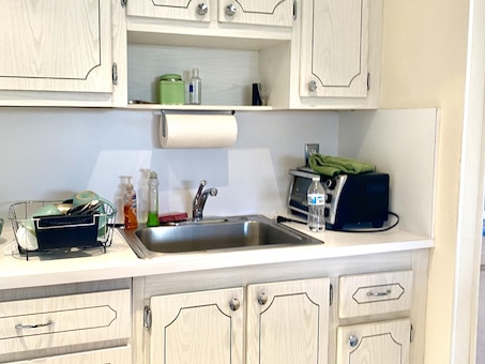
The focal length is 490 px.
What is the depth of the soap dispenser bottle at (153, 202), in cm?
200.6
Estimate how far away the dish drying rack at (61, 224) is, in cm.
151.6
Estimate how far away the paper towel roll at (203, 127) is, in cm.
193.1
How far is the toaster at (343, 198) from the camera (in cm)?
193.6
